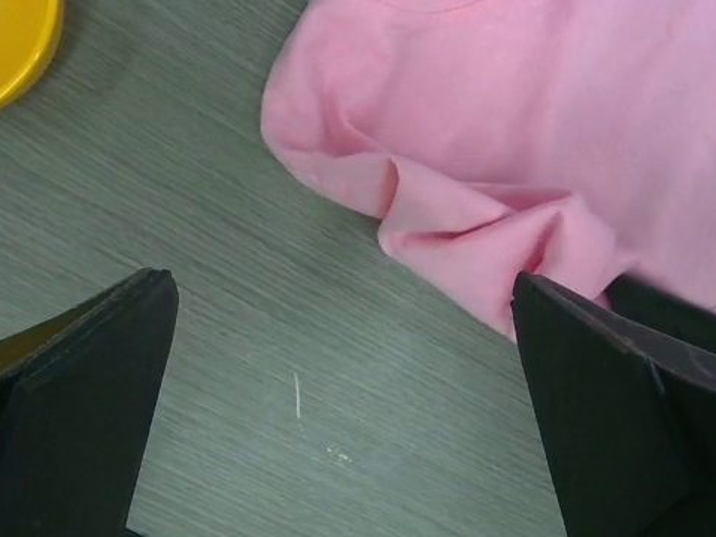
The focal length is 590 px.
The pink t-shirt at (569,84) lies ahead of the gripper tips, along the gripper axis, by 175 millimeters.
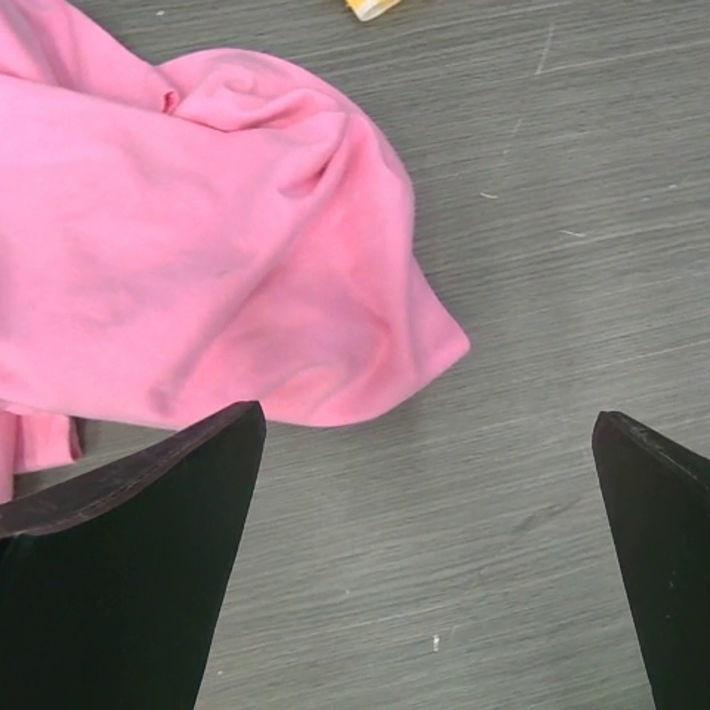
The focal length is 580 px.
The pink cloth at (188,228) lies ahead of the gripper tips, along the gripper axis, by 114 millimeters.
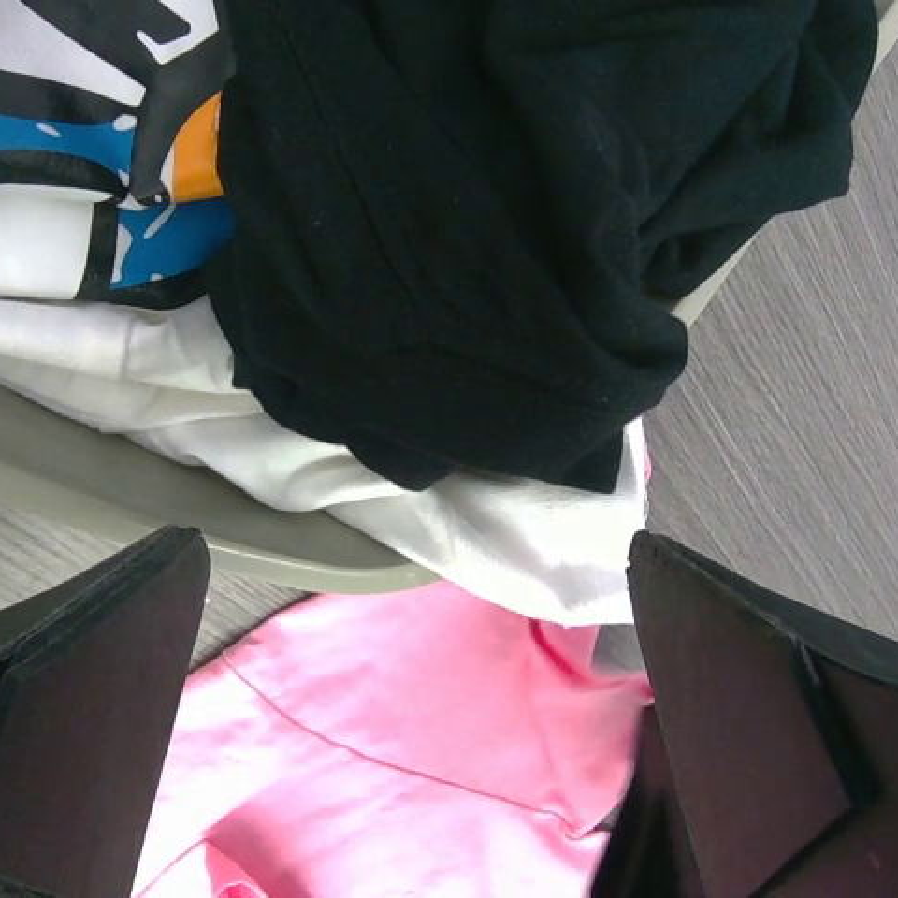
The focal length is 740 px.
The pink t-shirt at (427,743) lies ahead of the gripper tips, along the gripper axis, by 17 millimeters.
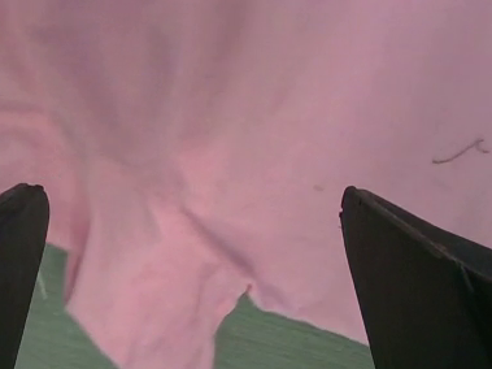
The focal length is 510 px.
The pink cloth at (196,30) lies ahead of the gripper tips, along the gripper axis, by 115 millimeters.
